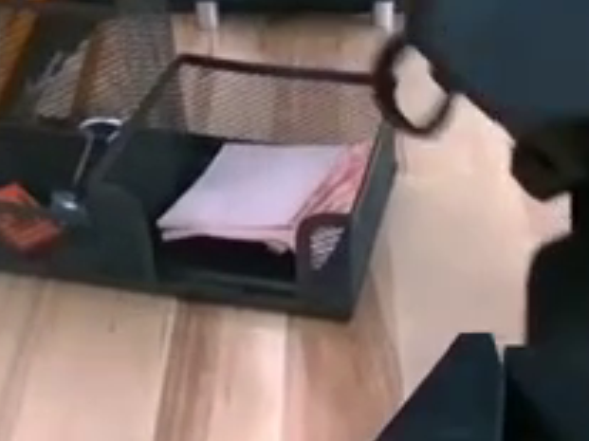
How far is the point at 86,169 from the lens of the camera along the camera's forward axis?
1.304ft

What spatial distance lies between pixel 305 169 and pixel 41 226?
0.371ft

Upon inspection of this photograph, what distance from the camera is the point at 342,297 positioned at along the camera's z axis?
1.186 ft

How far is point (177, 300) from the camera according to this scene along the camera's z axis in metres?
0.383

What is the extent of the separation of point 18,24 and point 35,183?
0.069 meters

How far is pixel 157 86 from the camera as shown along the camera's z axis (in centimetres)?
41.5

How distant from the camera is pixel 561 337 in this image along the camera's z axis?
236mm

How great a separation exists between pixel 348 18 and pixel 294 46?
0.046 m

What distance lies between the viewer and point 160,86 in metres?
0.418

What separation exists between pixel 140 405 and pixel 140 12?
157 mm

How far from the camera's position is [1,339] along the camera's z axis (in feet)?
1.212

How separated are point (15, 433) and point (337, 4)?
0.328m

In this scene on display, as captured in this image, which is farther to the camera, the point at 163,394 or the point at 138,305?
the point at 138,305

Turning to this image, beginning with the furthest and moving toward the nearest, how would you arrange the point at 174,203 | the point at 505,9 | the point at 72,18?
the point at 174,203 > the point at 72,18 > the point at 505,9

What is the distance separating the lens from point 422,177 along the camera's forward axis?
44.1cm

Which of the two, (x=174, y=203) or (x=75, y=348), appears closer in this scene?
(x=75, y=348)

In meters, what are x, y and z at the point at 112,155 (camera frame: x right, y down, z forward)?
(-0.070, -0.026, 0.377)

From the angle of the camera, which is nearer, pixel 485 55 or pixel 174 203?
pixel 485 55

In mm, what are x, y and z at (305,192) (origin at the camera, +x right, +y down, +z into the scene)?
(6, -12, 396)

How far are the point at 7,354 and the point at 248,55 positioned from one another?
0.241 meters

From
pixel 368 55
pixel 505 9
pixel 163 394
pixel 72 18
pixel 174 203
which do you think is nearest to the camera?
pixel 505 9

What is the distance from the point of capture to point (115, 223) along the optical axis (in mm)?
377

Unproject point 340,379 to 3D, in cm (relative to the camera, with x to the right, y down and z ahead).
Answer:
(1.8, 5.9, 34.4)
